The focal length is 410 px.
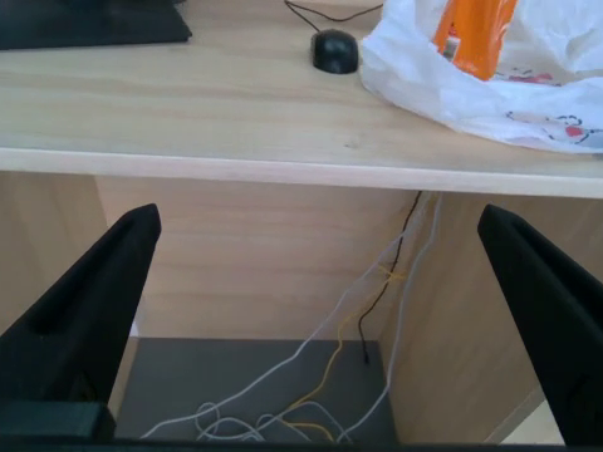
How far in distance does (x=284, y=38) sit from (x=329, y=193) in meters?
0.435

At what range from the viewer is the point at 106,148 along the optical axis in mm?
296

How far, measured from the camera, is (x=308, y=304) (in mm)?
1140

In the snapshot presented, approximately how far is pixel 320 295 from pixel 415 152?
2.695ft

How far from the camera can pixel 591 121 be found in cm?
34.4

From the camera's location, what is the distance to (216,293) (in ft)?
3.594

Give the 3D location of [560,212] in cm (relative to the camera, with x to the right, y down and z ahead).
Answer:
(34.5, -1.7, 55.3)

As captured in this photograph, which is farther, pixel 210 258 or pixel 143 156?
pixel 210 258

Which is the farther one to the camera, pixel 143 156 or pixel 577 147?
pixel 577 147

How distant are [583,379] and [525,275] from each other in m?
0.031

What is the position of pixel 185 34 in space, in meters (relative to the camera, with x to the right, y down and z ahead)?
(-0.129, -0.212, 0.451)

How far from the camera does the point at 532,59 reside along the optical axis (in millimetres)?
454

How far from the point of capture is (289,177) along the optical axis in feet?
1.018

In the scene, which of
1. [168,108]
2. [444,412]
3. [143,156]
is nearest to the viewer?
[143,156]

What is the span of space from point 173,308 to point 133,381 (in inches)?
9.24

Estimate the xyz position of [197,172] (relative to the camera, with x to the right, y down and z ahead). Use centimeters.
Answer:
(-7.7, -3.9, 30.2)

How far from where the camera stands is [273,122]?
0.347 m

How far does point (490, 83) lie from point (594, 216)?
0.291 meters

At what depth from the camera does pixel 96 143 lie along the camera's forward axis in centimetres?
30.0

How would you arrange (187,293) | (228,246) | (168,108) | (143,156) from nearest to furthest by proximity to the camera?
(143,156) → (168,108) → (228,246) → (187,293)

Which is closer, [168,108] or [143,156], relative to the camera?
[143,156]

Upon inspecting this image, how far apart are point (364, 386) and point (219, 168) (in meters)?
1.023

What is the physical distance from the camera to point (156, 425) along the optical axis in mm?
1054
